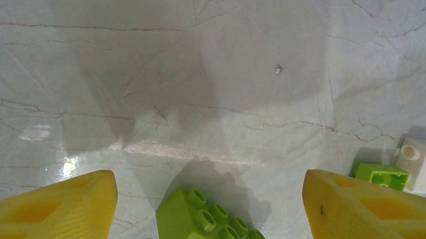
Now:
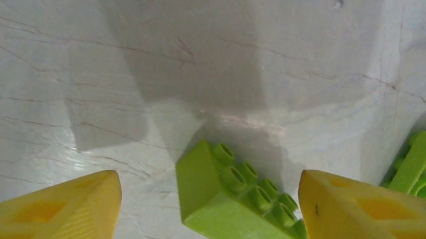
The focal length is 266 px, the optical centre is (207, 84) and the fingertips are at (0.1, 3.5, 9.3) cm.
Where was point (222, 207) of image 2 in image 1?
out of view
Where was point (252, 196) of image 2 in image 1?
[222, 234]
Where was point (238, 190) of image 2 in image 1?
[209, 231]
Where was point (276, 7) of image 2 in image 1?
[230, 76]
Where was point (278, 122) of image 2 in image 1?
[241, 166]
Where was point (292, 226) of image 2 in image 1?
out of view
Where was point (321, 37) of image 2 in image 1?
[268, 95]
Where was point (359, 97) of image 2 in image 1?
[306, 140]
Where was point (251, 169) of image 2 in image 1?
[222, 210]
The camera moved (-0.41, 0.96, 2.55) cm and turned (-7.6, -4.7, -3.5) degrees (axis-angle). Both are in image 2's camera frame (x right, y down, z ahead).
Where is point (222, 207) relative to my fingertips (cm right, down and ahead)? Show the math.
Same point in image 1: out of view, so can't triangulate
Estimated depth: about 9.2 cm
Right of the camera = (x - centre x) * depth / focal length = (222 - 207) * 9.2 / 266 = 0.5 cm
Down from the camera = (y - centre y) * depth / focal length = (207 - 84) * 9.2 / 266 = 4.3 cm
From the fingertips = (right, down, depth) - fingertips = (0.5, 4.3, 9.2) - (0.1, 3.5, 9.3) = (0.4, 0.8, -0.1) cm
Between the fingers? yes
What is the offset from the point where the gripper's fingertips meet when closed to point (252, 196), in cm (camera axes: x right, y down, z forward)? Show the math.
Same point in image 1: (222, 234)
Lens distortion: small
Corrected for the turn = (222, 234) rotated by (7.6, 4.7, 3.5) degrees = (235, 193)
Shift in x = 235 - 252 = -17 px
Pixels from centre = 235 - 207 = 28 px
Depth = (focal length * move right - pixels from centre * move ahead) / shift = (266 * (-0.41) - 28 * 2.55) / (-17) = (-109.06 - 71.4) / (-17) = -180.46 / (-17) = 10.6 cm
Right of the camera = (x - centre x) * depth / focal length = (252 - 207) * 10.6 / 266 = 1.8 cm
Down from the camera = (y - centre y) * depth / focal length = (196 - 84) * 10.6 / 266 = 4.5 cm
From the fingertips = (right, down, depth) - fingertips = (1.8, 4.5, 10.6) - (0.1, 3.5, 9.3) = (1.7, 1.0, 1.3) cm
Between the fingers? maybe
